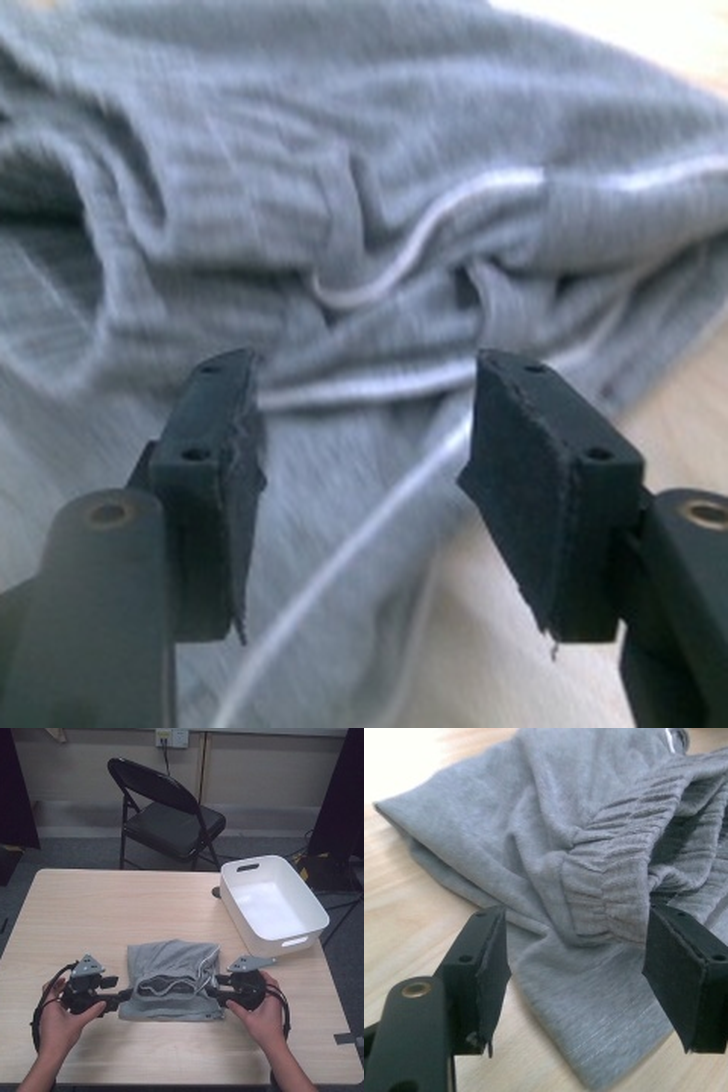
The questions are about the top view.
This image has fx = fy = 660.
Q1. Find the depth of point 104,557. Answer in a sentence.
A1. The estimated depth of point 104,557 from the camera is 2.4 inches.

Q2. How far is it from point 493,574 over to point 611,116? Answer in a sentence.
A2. Point 611,116 lies at a distance from point 493,574 of about 3.8 inches.

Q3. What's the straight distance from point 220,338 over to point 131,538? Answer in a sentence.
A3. Taking depth into account, point 220,338 and point 131,538 are 2.4 inches apart.

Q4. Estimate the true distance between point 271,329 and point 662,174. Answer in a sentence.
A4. The distance from point 271,329 to point 662,174 is 3.2 inches.

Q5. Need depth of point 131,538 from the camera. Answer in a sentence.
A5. Along the camera's viewing axis, point 131,538 is 2.5 inches out.

